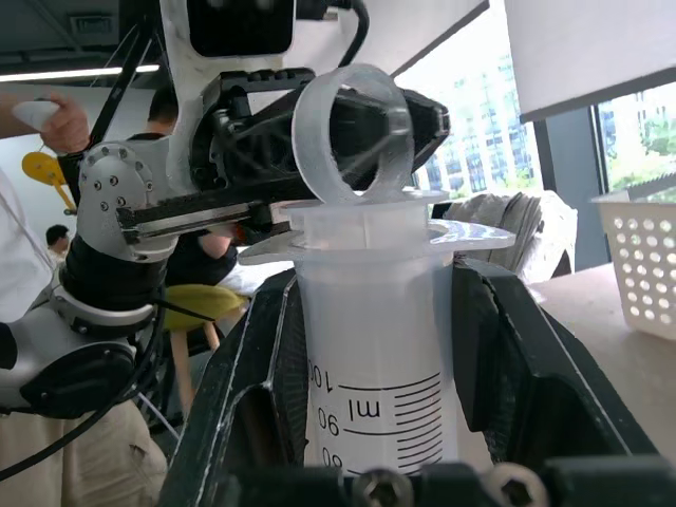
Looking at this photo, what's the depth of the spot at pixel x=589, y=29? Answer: 85.6 cm
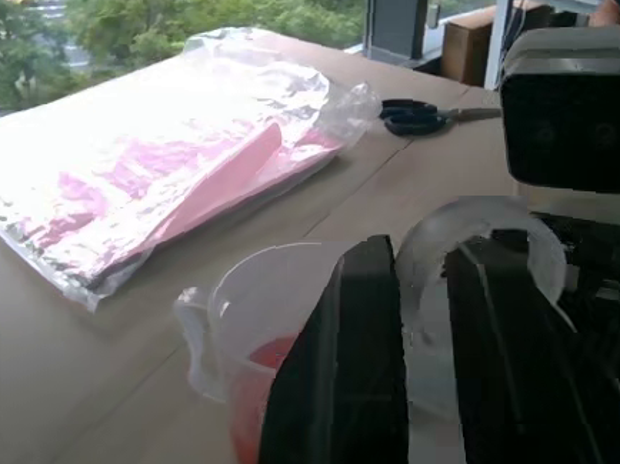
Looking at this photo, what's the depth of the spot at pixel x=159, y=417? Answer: 33.7 cm
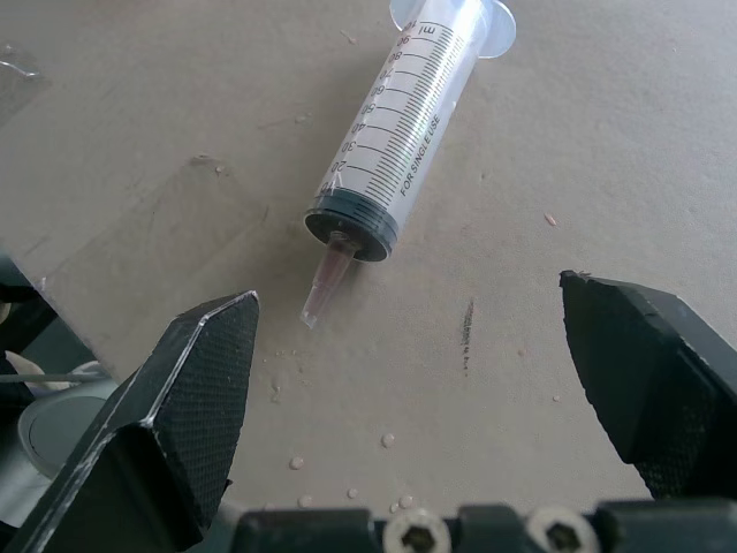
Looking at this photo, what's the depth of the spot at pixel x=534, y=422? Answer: 17.0 cm
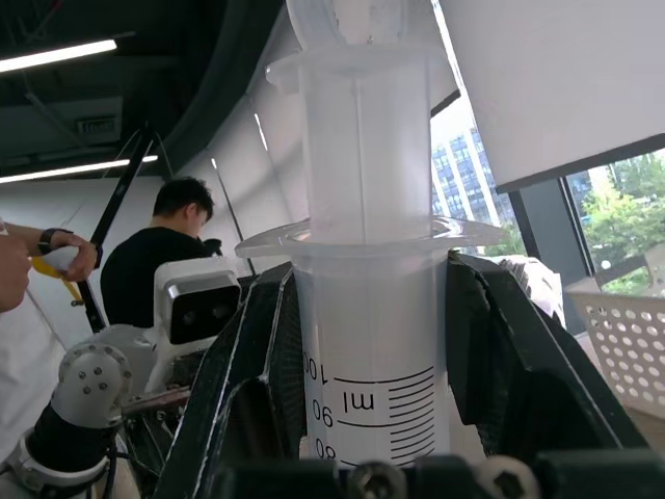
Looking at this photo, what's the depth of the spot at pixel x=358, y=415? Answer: 8.5 cm
